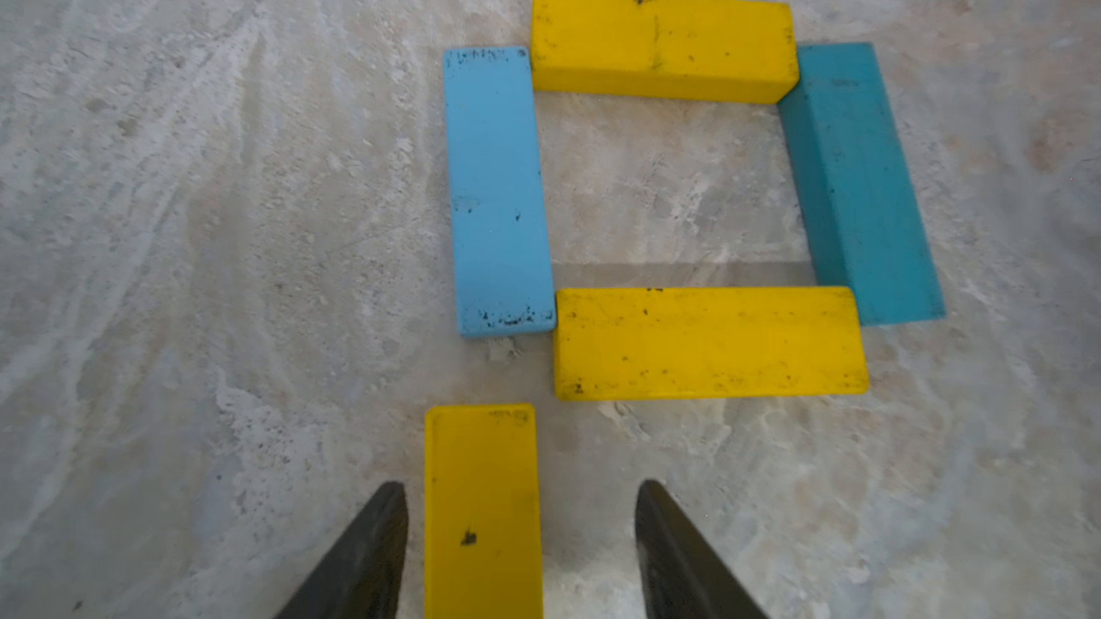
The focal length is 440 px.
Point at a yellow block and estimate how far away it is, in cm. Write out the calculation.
Location: (619, 43)
Edges: (532, 36), (796, 54)
Apparent span = √((796 − 532)² + (54 − 36)²) = 265 px
Actual span ≈ 9.0 cm
Distance = focal length × actual span ÷ apparent span = 440 × 9.0 ÷ 265 = 14.9 cm
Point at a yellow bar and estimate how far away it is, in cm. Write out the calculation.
Location: (481, 544)
Edges: (426, 520), (539, 518)
Apparent span = √((539 − 426)² + (520 − 518)²) = 113 px
Actual span ≈ 2.8 cm
Distance = focal length × actual span ÷ apparent span = 440 × 2.8 ÷ 113 = 10.9 cm
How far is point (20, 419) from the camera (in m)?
0.12
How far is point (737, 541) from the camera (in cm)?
12.9
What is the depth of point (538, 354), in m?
0.14
